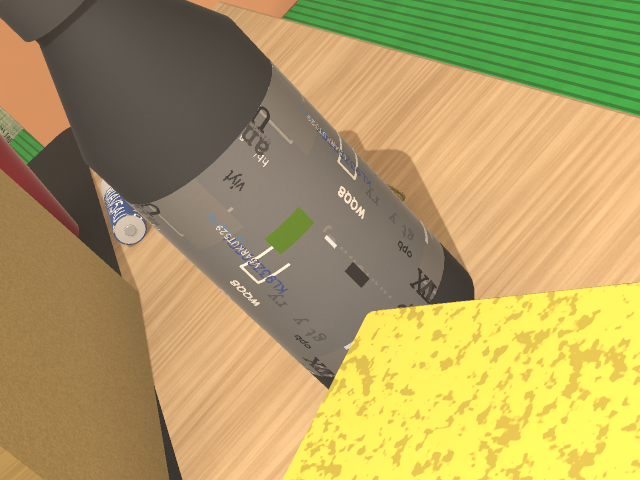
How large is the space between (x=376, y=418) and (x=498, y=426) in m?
0.040

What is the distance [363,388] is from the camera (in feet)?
1.143

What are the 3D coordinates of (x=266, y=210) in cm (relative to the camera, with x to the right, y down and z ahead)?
(-1.4, -0.8, 36.4)

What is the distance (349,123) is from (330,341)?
0.166 m

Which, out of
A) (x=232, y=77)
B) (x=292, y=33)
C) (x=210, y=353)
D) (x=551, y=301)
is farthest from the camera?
(x=292, y=33)

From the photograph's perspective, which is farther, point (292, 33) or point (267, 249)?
point (292, 33)

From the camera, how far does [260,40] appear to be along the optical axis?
659mm

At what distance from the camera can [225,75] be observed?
0.353 meters

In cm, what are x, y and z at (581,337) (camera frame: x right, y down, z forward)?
(5.7, 2.1, 30.6)

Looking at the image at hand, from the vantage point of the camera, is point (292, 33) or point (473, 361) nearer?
point (473, 361)

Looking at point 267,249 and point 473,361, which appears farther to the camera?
point 267,249

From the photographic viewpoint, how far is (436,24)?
7.464ft

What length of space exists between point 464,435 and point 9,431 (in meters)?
0.135

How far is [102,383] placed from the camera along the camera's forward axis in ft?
1.511

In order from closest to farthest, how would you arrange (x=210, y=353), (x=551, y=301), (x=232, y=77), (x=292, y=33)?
(x=551, y=301), (x=232, y=77), (x=210, y=353), (x=292, y=33)

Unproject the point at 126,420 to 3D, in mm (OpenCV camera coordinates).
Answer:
(-63, 58, 455)

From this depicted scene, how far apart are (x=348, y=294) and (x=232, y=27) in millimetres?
77

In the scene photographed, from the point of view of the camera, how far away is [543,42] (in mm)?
2004

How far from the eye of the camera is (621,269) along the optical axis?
37.1 centimetres

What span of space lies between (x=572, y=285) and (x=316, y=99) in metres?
0.215

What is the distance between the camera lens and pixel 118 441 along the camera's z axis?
43.8cm

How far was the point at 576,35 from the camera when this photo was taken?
1955 millimetres

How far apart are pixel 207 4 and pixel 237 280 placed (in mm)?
2355
